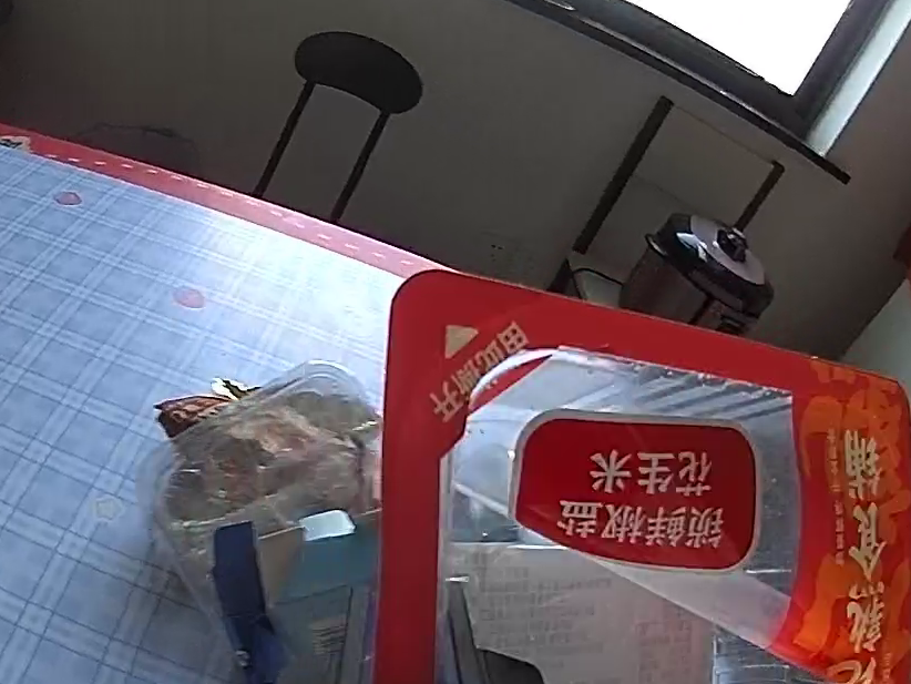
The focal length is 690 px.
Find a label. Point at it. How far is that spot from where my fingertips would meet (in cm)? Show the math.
Where the fingertips would meet: pixel (400, 620), depth ≈ 13.1 cm
Label: pixel (620, 488), depth ≈ 11.3 cm
Ahead = object depth − fingertip depth = 11.3 − 13.1 = -1.8 cm
Right of the fingertips ≈ 3.8 cm
Down from the fingertips ≈ -2.7 cm
Total distance = √(ahead² + right² + down²) = √((-1.8)² + 3.8² + (-2.7)²) = 5.0 cm
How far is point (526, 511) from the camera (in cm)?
11.0
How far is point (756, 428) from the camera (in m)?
0.122
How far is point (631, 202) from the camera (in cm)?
143.8
